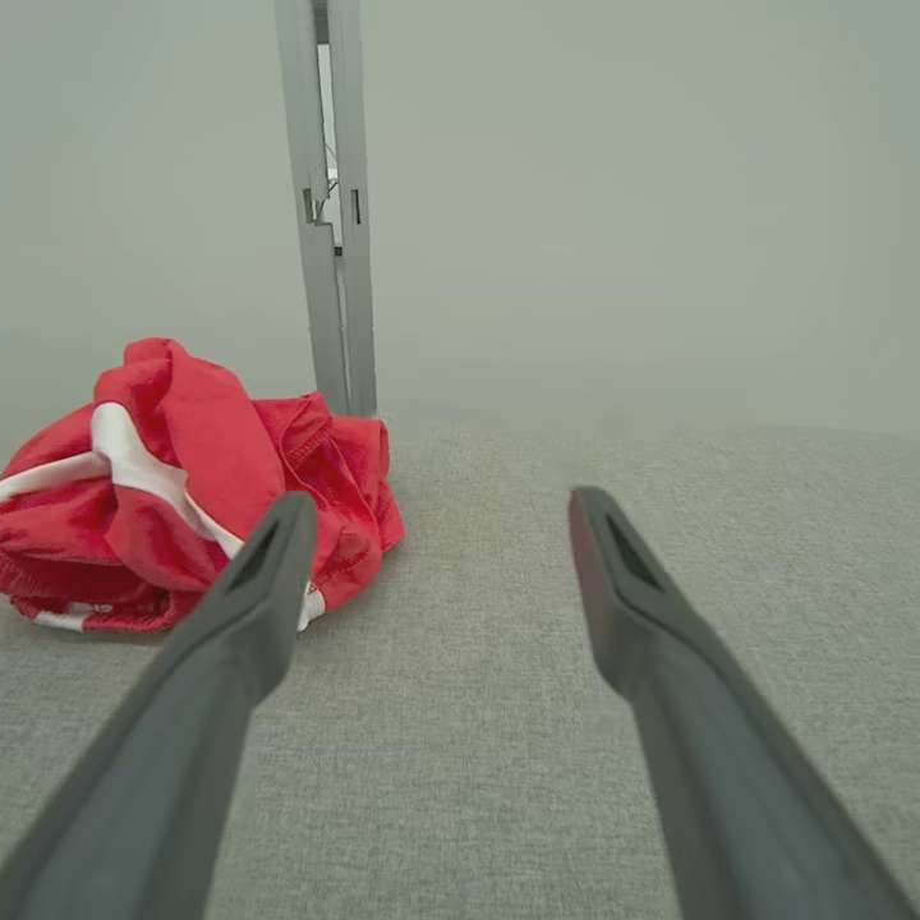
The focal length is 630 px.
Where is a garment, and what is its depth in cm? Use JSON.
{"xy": [120, 509], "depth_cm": 24.0}
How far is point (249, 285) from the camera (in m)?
0.737
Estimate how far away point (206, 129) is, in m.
0.661
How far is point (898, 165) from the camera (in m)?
0.622
